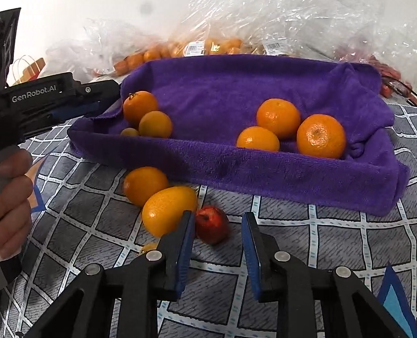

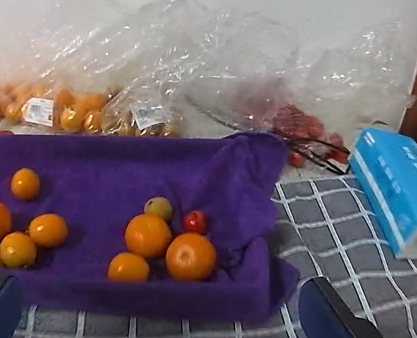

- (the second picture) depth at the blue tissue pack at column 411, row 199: 325 millimeters
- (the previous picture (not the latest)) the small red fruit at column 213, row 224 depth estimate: 122 millimeters
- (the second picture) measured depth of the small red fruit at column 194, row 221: 342 millimeters
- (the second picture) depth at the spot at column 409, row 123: 623 millimeters
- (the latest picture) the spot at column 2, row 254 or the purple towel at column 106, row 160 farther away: the purple towel at column 106, row 160
